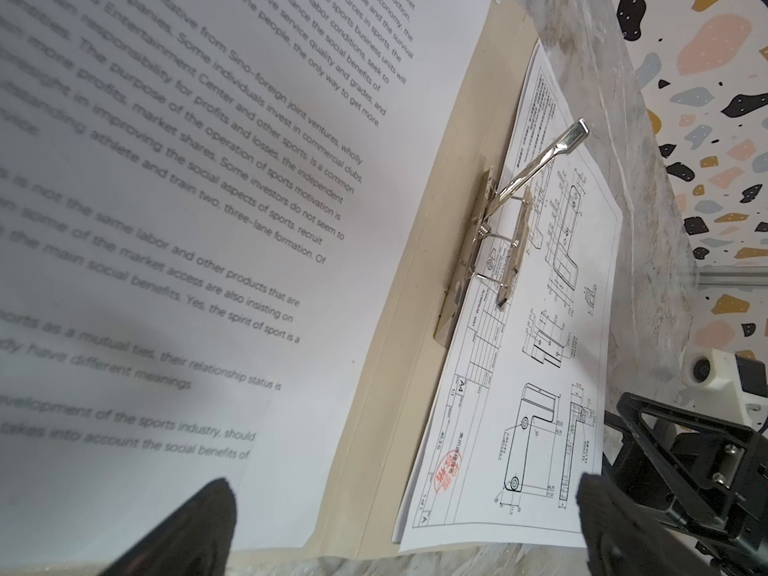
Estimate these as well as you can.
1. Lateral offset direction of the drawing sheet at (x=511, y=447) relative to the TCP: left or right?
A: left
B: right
B
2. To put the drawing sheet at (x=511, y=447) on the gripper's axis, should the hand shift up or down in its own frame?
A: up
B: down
B
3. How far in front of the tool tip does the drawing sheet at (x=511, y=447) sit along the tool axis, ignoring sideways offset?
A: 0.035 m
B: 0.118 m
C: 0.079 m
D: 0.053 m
B
